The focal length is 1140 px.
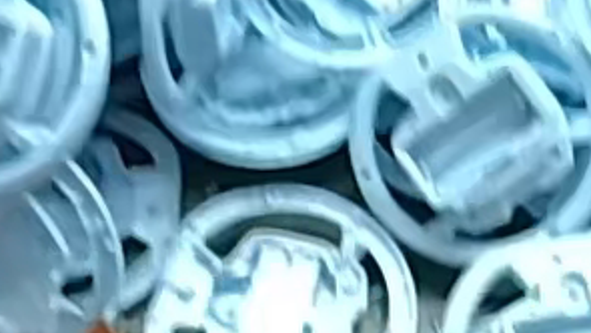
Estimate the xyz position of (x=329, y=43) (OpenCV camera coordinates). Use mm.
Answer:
(15, -54, 497)

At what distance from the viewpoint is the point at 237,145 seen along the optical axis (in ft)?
1.586

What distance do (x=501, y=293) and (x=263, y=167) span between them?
11.3cm

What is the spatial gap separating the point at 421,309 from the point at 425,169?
0.184 feet

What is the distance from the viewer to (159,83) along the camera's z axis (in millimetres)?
445

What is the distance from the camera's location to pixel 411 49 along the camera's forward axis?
1.529ft

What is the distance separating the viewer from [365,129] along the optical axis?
1.550 feet

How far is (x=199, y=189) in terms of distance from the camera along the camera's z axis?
505mm

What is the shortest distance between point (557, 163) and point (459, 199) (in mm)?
41

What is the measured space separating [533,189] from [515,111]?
3.3 cm

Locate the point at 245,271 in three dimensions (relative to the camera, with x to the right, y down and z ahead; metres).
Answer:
(-0.020, 0.043, 0.474)

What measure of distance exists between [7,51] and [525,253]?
21.0cm

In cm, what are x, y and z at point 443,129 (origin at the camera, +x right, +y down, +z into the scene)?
(5.9, -1.5, 45.1)

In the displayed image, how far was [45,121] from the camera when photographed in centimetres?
41.9

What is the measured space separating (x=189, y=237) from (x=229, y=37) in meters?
0.084

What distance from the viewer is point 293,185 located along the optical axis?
0.485 m

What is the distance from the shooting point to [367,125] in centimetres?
47.3

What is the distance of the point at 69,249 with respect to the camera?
16.90 inches
